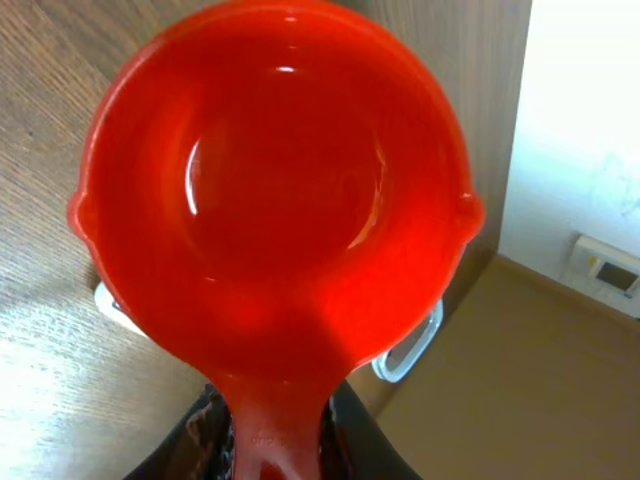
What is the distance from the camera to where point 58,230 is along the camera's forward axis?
0.205 meters

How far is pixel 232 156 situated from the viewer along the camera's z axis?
0.297ft

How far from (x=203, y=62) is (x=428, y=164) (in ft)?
0.153

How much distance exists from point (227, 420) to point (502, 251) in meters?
1.075

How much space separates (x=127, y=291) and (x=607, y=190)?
769mm

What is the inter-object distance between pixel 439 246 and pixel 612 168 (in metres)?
0.685

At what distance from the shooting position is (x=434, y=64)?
412 mm

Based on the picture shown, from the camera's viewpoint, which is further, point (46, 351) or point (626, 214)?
point (626, 214)

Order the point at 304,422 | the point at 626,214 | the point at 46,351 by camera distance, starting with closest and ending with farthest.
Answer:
the point at 304,422 → the point at 46,351 → the point at 626,214

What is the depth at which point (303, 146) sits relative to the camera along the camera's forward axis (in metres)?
0.091

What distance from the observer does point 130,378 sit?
295 millimetres

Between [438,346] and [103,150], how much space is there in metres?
1.032

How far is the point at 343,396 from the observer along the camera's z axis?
0.080m

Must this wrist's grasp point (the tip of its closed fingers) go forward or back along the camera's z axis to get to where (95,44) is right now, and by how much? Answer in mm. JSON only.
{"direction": "forward", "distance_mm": 85}

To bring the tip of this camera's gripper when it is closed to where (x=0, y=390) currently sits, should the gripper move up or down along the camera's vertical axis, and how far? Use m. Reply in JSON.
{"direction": "down", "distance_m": 0.048}

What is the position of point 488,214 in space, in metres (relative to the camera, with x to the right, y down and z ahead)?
(0.312, -0.048, 0.829)

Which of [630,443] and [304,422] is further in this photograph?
[630,443]

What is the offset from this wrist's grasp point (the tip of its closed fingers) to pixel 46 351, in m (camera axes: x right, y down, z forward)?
(-0.147, 0.029, 0.137)

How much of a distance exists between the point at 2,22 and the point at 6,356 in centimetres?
16.4

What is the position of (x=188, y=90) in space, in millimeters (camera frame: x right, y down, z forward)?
(-25, -28, 80)

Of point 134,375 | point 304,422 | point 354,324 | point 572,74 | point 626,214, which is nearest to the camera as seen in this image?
point 304,422

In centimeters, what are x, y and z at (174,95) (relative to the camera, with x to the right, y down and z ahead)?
(-2.7, -2.7, 7.9)

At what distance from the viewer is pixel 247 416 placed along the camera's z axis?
2.80 inches

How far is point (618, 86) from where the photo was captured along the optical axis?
20.98 inches

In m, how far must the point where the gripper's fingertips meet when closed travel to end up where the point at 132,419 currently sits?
0.282

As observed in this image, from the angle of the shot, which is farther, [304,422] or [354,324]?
[354,324]

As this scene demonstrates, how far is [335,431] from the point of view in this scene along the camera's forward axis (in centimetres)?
7.2
